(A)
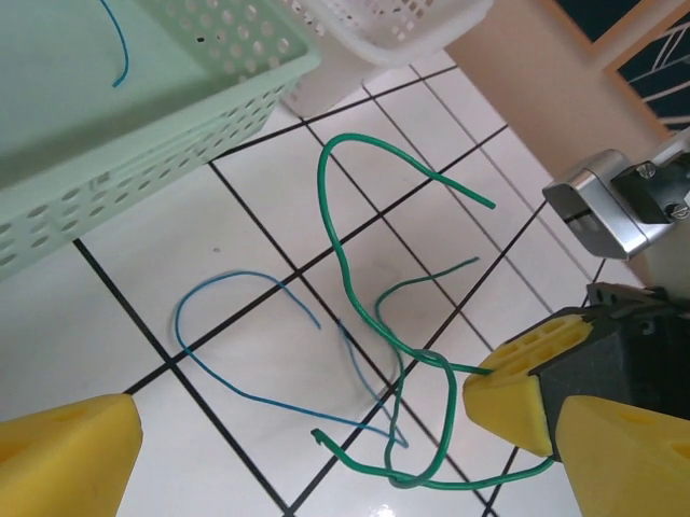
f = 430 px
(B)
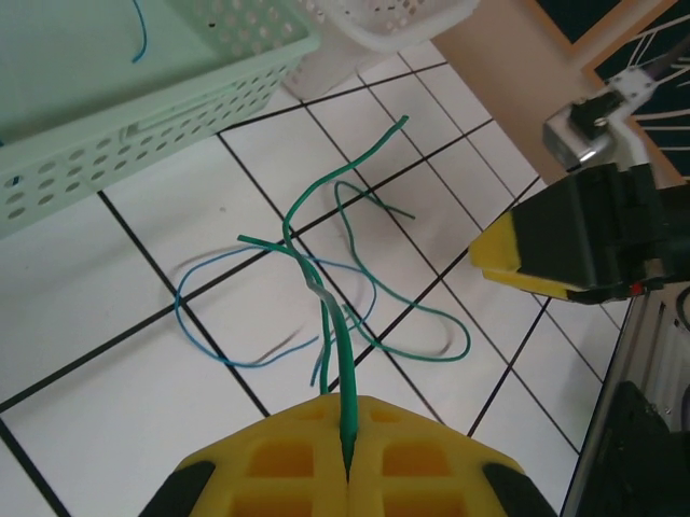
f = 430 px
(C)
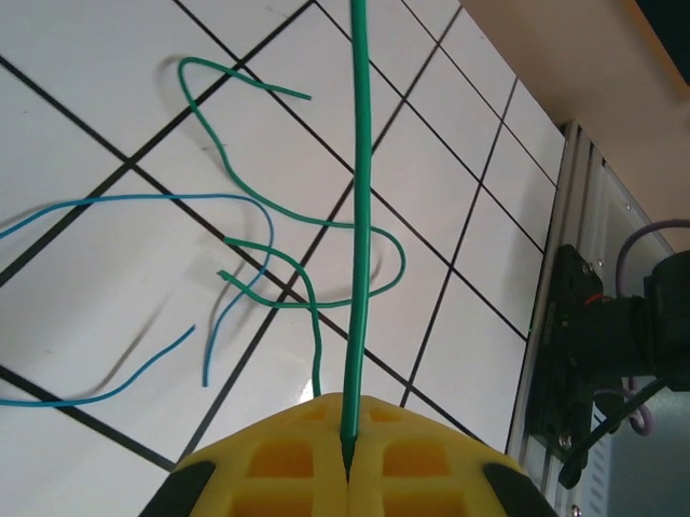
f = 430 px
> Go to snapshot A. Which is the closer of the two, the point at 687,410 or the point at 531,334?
The point at 687,410
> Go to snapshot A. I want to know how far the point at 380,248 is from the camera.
About 336 mm
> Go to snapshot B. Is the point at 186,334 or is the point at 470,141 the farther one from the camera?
The point at 470,141
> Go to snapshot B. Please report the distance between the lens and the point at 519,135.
About 615 mm
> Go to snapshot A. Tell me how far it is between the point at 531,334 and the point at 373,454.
About 122 mm
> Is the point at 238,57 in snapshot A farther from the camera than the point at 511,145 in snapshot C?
No
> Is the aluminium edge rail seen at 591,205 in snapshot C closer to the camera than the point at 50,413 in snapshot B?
No
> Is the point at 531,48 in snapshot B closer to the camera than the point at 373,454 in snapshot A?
No
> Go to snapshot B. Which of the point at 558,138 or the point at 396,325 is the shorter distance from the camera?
The point at 558,138
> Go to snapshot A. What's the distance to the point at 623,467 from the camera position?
About 74 mm
